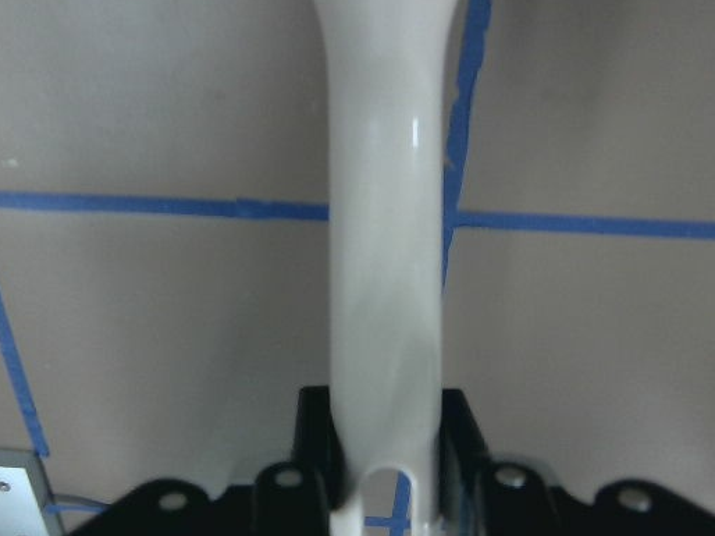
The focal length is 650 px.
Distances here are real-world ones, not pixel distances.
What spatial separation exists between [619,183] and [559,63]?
67 millimetres

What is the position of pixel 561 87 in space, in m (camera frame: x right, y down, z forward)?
(0.087, -0.077, 0.281)

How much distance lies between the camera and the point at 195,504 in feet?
0.341

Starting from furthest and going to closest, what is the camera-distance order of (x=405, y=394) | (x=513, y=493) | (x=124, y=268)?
(x=124, y=268) > (x=405, y=394) > (x=513, y=493)

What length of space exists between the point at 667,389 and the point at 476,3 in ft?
0.810

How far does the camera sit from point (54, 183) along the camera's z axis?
311 mm

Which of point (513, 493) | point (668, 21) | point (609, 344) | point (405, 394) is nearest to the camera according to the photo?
point (513, 493)

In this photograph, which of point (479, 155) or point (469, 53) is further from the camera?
point (479, 155)

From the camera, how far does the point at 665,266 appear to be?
33.2cm

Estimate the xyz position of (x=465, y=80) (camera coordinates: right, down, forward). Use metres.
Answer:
(0.046, -0.080, 0.280)

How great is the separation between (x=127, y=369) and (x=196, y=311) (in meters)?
0.065

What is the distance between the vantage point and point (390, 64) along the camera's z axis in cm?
13.2

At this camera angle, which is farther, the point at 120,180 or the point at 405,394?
the point at 120,180

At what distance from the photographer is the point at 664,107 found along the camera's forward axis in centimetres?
28.6

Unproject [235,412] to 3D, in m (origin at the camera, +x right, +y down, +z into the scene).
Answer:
(-0.074, 0.088, 0.395)

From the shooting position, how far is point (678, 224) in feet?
1.044

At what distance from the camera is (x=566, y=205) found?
0.313 m

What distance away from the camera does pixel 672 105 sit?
28.5 centimetres

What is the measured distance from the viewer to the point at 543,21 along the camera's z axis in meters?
0.266

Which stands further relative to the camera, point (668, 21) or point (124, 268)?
point (124, 268)

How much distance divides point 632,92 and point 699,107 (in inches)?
1.22

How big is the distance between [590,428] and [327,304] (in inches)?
7.12

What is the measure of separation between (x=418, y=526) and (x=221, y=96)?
0.209 meters
